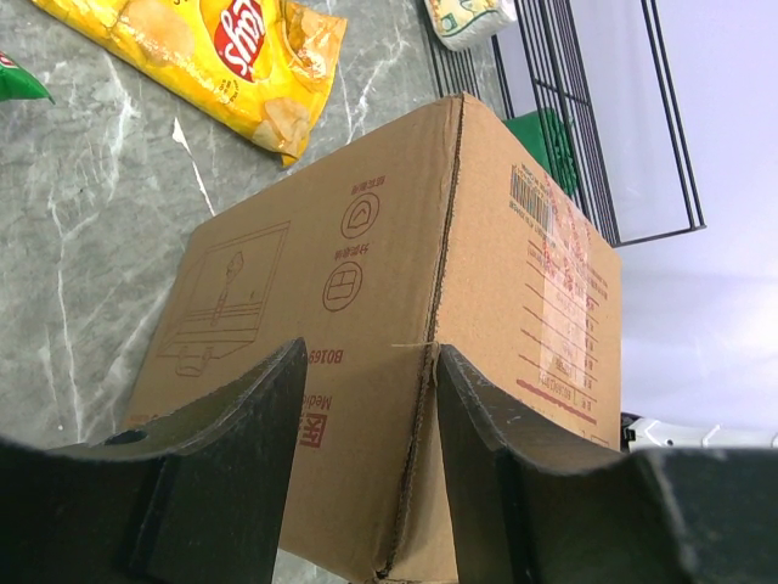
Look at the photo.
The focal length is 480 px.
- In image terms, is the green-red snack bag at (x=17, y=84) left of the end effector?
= Yes
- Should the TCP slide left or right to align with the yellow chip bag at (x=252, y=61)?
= left
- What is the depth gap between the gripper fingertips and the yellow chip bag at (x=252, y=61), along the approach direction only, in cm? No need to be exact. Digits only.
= 33
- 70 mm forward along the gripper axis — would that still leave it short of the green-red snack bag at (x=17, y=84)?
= Yes
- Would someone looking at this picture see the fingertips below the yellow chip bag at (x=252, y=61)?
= Yes
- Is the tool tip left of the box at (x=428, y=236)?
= Yes
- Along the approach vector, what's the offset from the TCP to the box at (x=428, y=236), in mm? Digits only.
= 41
